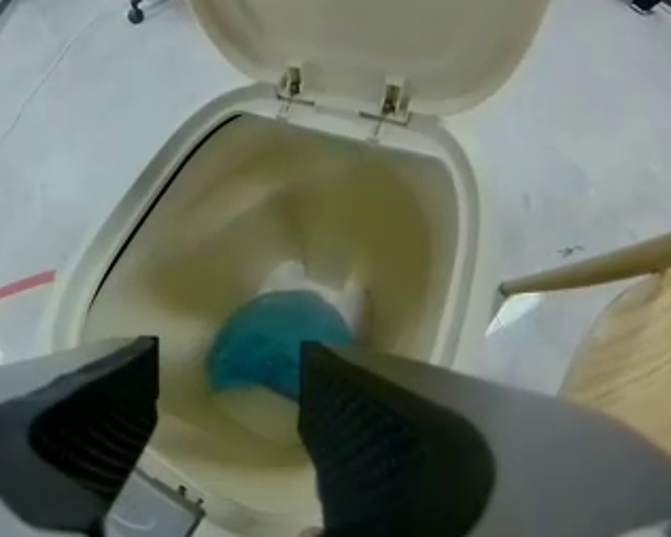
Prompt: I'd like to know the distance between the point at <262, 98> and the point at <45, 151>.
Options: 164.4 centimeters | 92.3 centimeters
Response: 92.3 centimeters

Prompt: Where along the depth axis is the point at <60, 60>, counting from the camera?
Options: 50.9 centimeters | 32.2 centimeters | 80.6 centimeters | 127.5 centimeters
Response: 80.6 centimeters

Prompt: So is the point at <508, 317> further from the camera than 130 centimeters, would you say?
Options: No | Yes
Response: No

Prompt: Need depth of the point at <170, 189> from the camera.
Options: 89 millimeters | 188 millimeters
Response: 188 millimeters

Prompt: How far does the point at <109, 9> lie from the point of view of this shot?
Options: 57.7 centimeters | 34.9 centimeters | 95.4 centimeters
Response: 95.4 centimeters

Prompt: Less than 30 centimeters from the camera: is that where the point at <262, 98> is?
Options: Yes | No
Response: Yes

